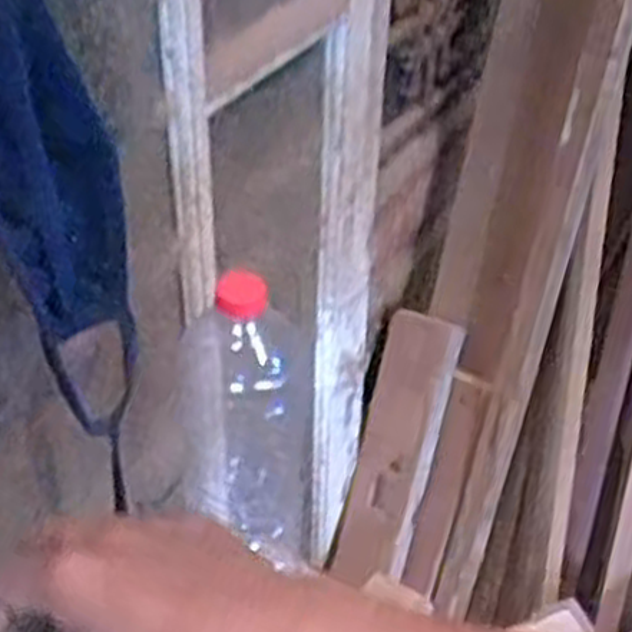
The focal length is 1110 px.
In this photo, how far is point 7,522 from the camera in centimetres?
78.3

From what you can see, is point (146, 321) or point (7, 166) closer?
point (7, 166)

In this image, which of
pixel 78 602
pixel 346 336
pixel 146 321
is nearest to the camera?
pixel 78 602

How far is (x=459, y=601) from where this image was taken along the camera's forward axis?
1.415 meters

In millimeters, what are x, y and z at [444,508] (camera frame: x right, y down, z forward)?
(163, 243, 1382)

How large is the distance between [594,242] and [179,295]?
617 millimetres

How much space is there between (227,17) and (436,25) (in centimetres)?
47.3

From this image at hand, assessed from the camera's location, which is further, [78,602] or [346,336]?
[346,336]

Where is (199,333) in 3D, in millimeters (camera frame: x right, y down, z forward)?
(-91, 14, 880)

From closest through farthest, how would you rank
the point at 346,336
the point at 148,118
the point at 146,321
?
the point at 148,118
the point at 146,321
the point at 346,336

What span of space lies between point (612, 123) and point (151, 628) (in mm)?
906

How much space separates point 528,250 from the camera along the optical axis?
127.6cm

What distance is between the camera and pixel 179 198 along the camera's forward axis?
2.632 ft

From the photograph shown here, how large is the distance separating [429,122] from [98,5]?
0.676 metres

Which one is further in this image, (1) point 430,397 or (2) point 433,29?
(1) point 430,397

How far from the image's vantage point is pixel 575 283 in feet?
4.312

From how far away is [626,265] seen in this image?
1.328 m

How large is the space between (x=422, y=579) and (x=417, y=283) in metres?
0.379

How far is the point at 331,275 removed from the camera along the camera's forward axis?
3.544 ft

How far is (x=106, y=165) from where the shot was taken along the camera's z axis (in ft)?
2.121

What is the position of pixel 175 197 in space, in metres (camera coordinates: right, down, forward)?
(-0.098, -0.083, 0.798)

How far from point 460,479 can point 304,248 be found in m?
0.492

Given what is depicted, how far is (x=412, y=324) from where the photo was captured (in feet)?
4.282
